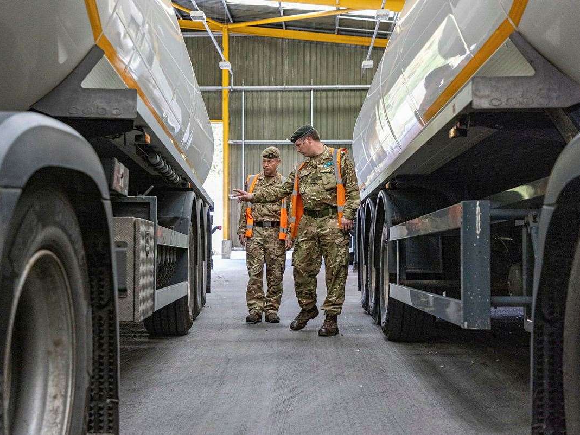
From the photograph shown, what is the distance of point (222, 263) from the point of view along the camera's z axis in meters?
18.8

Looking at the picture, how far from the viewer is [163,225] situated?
5.18 meters

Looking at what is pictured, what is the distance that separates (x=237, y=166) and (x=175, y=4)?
6062 millimetres

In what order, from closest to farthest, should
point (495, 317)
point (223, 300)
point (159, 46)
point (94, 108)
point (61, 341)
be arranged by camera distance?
point (61, 341) < point (94, 108) < point (159, 46) < point (495, 317) < point (223, 300)

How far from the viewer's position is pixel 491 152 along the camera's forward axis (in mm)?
3825

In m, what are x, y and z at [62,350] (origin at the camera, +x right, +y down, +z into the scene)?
(-0.63, 0.37, 1.70)

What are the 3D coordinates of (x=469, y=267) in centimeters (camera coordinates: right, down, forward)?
(85, 24, 291)

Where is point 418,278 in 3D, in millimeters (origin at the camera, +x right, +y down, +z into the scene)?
(1031, 489, 4901)

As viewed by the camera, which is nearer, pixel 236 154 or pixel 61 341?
pixel 61 341

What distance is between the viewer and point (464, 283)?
2.91 m

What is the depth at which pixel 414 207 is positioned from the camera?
5100 mm

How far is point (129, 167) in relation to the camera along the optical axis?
14.8 ft

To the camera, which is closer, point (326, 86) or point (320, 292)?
point (320, 292)

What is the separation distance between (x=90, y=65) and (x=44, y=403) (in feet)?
5.27

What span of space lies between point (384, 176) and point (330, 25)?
1814 cm

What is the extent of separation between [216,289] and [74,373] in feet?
29.5

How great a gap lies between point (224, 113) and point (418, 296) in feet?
63.5

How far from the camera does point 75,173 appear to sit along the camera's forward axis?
1713mm

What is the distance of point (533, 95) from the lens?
2.53 metres

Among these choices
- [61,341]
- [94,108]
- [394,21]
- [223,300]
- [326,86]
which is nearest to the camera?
[61,341]

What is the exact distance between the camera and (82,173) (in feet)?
5.64

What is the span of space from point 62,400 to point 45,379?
8cm

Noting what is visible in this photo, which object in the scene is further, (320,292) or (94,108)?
(320,292)
